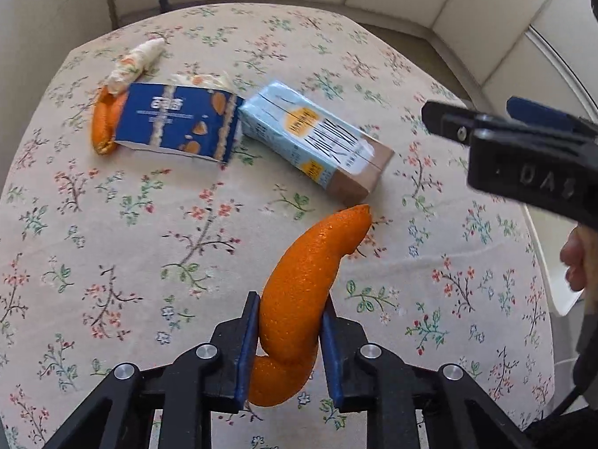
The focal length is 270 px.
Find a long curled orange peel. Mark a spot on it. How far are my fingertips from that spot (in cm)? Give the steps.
Where the fingertips would meet: at (289, 304), depth ≈ 13.1 cm
Long curled orange peel: at (296, 291), depth ≈ 10.3 cm
Forward = object depth - fingertip depth = 10.3 - 13.1 = -2.8 cm
Right of the fingertips ≈ 0.3 cm
Down from the fingertips ≈ -1.3 cm
Distance = √(forward² + right² + down²) = √((-2.8)² + 0.3² + (-1.3)²) = 3.1 cm
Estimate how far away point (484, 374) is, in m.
0.180
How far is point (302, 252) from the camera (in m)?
0.113
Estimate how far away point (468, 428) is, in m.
0.041
